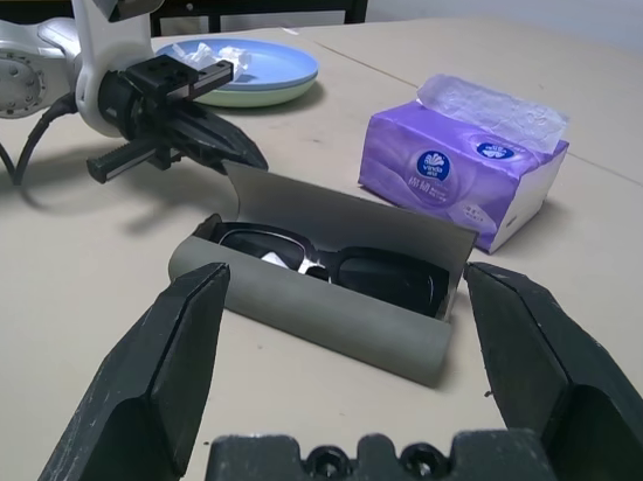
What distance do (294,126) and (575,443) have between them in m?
0.437

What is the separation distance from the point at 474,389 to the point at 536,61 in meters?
0.790

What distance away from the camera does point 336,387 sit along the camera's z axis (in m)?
0.226

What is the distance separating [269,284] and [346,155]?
227 mm

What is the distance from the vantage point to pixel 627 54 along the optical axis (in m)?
0.973

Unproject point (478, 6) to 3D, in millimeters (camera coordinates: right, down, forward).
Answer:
(466, -696, 1392)

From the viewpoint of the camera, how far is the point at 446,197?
334 mm

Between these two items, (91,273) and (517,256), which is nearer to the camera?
(91,273)

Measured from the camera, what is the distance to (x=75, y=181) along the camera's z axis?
1.144 feet

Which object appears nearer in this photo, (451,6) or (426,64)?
(426,64)

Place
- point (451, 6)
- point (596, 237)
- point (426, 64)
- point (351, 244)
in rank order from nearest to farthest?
1. point (351, 244)
2. point (596, 237)
3. point (426, 64)
4. point (451, 6)

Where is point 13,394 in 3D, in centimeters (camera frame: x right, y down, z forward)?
(-13.8, 6.9, 19.9)

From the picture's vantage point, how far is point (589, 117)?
23.88 inches

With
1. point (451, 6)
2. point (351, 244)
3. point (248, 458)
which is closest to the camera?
point (248, 458)

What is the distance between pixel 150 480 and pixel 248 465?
3.3 cm

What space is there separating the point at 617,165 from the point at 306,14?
1503 mm

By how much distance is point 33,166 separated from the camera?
14.23 inches

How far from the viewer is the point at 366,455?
6.2 centimetres

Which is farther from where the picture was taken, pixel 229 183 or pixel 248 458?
pixel 229 183

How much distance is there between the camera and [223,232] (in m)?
0.278

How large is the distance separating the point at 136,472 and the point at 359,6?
1722 millimetres

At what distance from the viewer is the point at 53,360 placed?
216 millimetres

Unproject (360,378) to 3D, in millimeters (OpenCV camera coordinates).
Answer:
(19, 69, 231)
